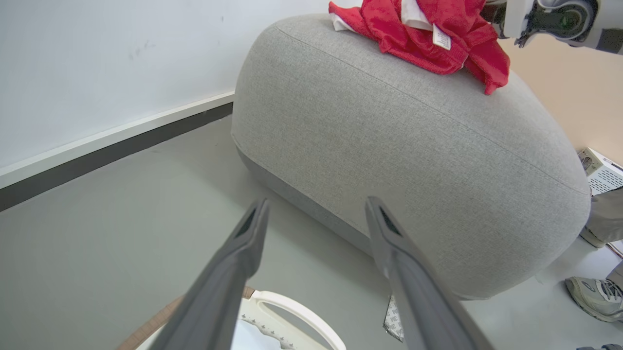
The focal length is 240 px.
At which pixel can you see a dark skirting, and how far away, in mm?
(98,154), 443 mm

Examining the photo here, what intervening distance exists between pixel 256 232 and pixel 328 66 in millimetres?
301

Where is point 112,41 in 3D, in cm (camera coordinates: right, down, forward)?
(-32.4, -23.7, 36.8)

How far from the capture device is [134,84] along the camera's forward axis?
0.438 metres

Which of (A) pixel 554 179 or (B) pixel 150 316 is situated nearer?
(A) pixel 554 179

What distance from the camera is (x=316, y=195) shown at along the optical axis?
0.415 m

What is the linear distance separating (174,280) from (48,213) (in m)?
0.248

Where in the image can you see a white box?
[601, 169]

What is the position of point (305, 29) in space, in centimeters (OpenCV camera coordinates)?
(-0.7, -23.2, 34.5)

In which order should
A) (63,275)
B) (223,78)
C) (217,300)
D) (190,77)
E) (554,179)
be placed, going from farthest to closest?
(223,78) > (190,77) > (63,275) > (554,179) > (217,300)

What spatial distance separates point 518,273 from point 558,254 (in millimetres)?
54

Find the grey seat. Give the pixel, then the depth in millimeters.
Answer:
(414, 146), 303 millimeters

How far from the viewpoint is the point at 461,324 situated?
5.4 centimetres

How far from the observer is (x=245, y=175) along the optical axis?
1.872 feet

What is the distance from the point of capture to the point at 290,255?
463mm

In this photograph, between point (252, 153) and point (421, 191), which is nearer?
point (421, 191)

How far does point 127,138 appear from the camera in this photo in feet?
1.568

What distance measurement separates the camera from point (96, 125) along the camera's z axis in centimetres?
41.8

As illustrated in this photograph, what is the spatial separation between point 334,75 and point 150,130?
0.426 metres

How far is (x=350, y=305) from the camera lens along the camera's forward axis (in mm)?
430
